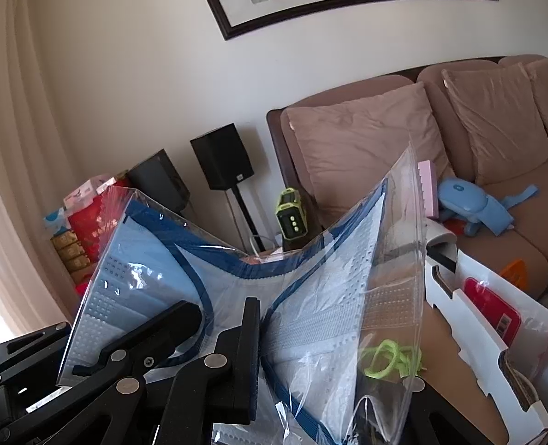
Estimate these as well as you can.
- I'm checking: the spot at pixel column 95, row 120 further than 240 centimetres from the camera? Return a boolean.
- false
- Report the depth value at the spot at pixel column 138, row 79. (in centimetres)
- ~108.5 centimetres
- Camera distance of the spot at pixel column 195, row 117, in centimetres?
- ~116.6 centimetres
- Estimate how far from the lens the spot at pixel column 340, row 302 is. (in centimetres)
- ~8.4 centimetres
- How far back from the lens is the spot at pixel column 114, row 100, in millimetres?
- ~1104 millimetres
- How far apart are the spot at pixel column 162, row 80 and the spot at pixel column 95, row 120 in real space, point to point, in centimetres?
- ~38.9 centimetres
